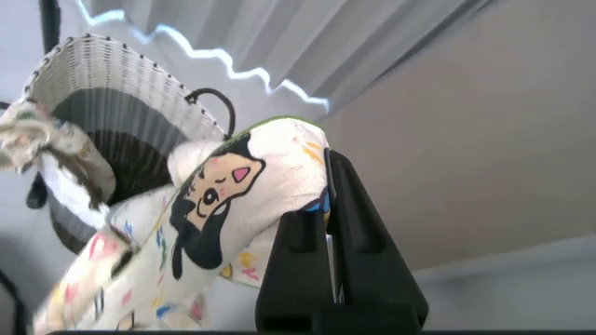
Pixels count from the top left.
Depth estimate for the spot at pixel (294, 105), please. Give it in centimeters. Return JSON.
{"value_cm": 155.9}
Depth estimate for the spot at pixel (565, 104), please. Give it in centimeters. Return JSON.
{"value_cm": 78.0}
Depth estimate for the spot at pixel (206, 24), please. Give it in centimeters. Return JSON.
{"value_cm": 119.6}
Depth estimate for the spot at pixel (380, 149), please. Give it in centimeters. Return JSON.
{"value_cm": 119.7}
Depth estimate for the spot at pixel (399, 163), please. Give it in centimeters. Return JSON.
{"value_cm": 111.5}
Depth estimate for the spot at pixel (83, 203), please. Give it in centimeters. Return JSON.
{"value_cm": 49.7}
